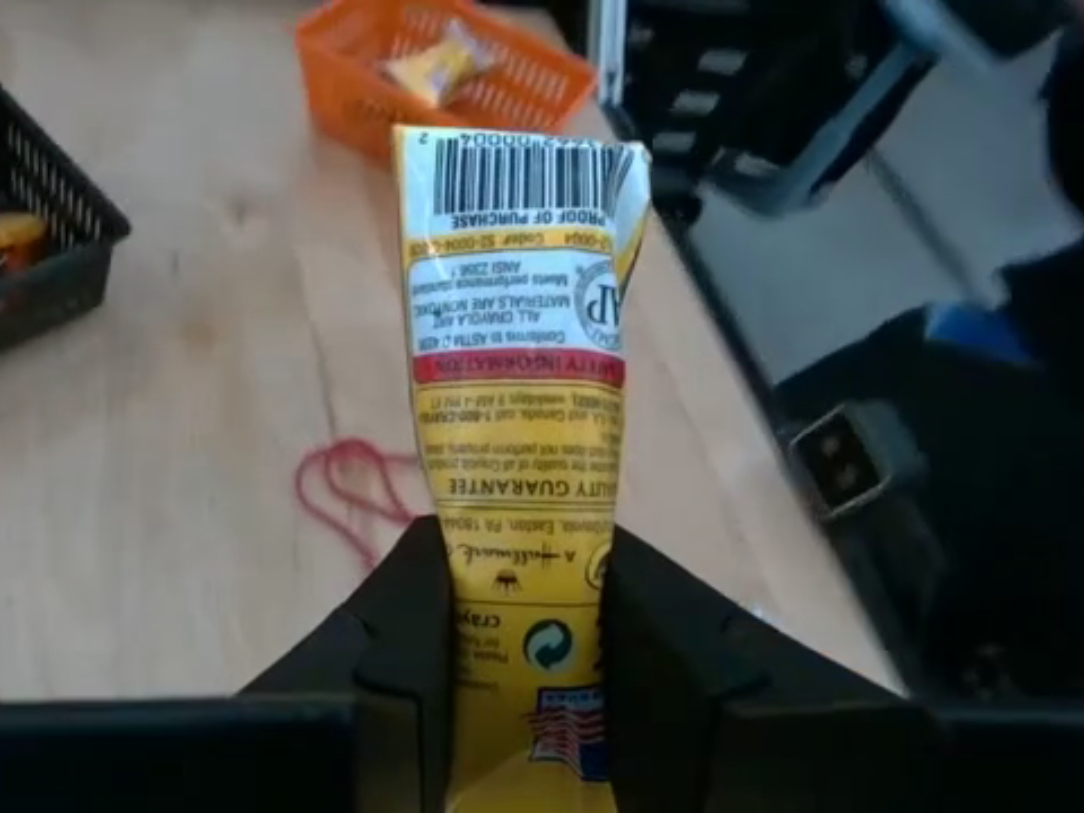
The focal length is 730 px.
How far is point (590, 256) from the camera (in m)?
0.092
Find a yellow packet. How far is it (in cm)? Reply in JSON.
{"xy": [522, 204], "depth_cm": 9.3}
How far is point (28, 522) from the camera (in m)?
0.278
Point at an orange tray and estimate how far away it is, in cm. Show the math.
Pixel: (529, 93)
Opposite edges: (306, 82), (595, 82)
Apparent size = 595 - 306 = 289 px
Physical size ≈ 17.2 cm
Depth = focal length * physical size / apparent size = 730 * 17.2 / 289 = 43.4 cm
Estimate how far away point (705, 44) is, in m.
0.633
